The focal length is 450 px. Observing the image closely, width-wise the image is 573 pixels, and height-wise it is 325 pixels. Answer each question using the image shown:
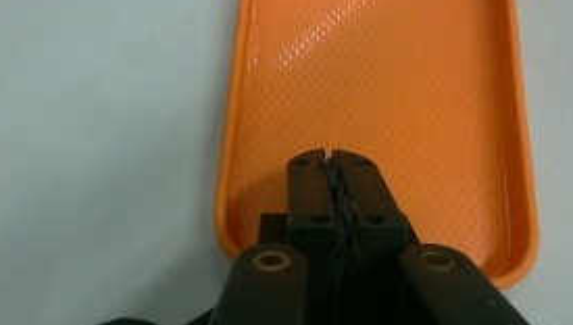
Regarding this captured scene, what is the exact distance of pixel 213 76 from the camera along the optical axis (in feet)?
0.41

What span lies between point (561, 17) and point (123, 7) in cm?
13.1

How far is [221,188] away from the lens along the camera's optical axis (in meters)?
0.11

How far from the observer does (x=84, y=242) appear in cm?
10.9

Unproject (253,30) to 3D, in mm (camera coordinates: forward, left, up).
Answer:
(129, 9, 37)

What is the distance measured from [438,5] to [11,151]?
0.13 meters

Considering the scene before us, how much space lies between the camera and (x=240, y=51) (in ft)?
0.41

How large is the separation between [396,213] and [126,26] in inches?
3.85

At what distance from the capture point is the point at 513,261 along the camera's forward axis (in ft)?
0.35

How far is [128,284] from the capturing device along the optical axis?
0.348 ft

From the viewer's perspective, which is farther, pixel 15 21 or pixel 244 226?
pixel 15 21

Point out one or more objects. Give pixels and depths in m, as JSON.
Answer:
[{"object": "case", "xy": [376, 61], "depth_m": 0.128}]

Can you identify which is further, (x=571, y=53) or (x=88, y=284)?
(x=571, y=53)

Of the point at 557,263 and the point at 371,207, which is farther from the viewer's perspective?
the point at 557,263

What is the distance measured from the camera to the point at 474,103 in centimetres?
12.5

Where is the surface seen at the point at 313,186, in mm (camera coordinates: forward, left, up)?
(87, -5, -5)

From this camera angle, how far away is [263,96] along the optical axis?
123 mm

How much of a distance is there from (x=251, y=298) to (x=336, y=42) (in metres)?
0.09
